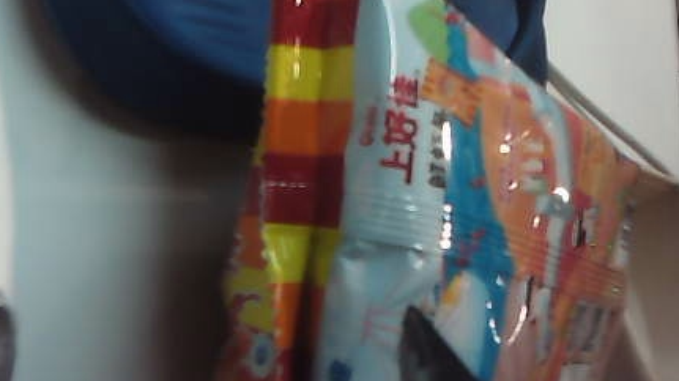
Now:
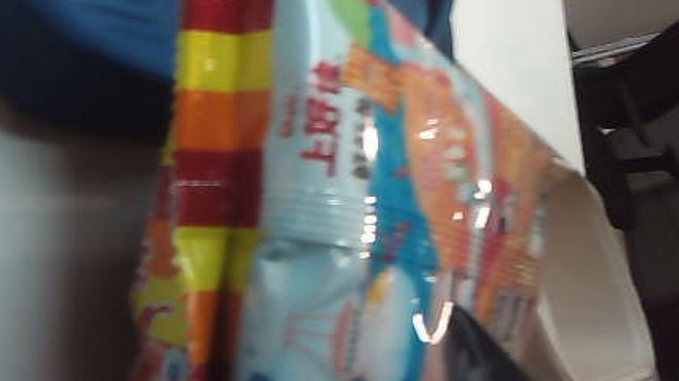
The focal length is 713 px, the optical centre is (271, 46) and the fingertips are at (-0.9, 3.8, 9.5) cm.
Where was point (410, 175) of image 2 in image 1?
[486, 186]
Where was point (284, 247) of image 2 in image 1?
[362, 247]
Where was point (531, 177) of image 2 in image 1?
[615, 190]
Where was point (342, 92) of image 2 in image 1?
[420, 105]
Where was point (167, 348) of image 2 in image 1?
[255, 333]
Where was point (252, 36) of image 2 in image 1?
[336, 51]
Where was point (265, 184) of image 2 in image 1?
[346, 189]
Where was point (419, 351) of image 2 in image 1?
[494, 352]
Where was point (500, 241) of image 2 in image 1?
[578, 253]
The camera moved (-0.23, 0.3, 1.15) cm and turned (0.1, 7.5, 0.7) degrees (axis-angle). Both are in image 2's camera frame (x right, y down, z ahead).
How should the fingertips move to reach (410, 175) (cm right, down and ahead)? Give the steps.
Same point in image 1: (486, 186)
Lens distortion: small
With the camera's turn undone = (486, 186) rotated by (-0.1, -7.5, -0.7) degrees = (389, 181)
Disparity in x = 389 - 410 = -21 px
Pixels from centre = 389 - 271 = 118 px
Depth = (focal length * move right - pixels from centre * move ahead) / disparity = (713 * (-0.23) - 118 * 1.15) / (-21) = (-163.99 - 135.7) / (-21) = -299.69 / (-21) = 14.3 cm
Right of the camera = (x - centre x) * depth / focal length = (410 - 271) * 14.3 / 713 = 2.8 cm
Down from the camera = (y - centre y) * depth / focal length = (175 - 46) * 14.3 / 713 = 2.6 cm
From the fingertips = (right, down, depth) - fingertips = (2.8, 2.6, 14.3) - (-0.9, 3.8, 9.5) = (3.7, -1.2, 4.8) cm
Would the fingertips close on that exact spot? no
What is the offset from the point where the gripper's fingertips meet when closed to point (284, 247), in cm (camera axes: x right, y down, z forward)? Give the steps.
Same point in image 1: (362, 247)
Lens distortion: small
With the camera's turn undone = (362, 247) rotated by (-0.1, -7.5, -0.7) degrees = (271, 246)
Disparity in x = 271 - 284 = -13 px
Pixels from centre = 271 - 271 = 0 px
Depth = (focal length * move right - pixels from centre * move ahead) / disparity = (713 * (-0.23) - 0 * 1.15) / (-13) = (-163.99 - 0) / (-13) = -163.99 / (-13) = 12.6 cm
Right of the camera = (x - centre x) * depth / focal length = (284 - 271) * 12.6 / 713 = 0.2 cm
Down from the camera = (y - centre y) * depth / focal length = (247 - 46) * 12.6 / 713 = 3.6 cm
From the fingertips = (right, down, depth) - fingertips = (0.2, 3.6, 12.6) - (-0.9, 3.8, 9.5) = (1.1, -0.2, 3.1) cm
Would the fingertips close on that exact spot? no
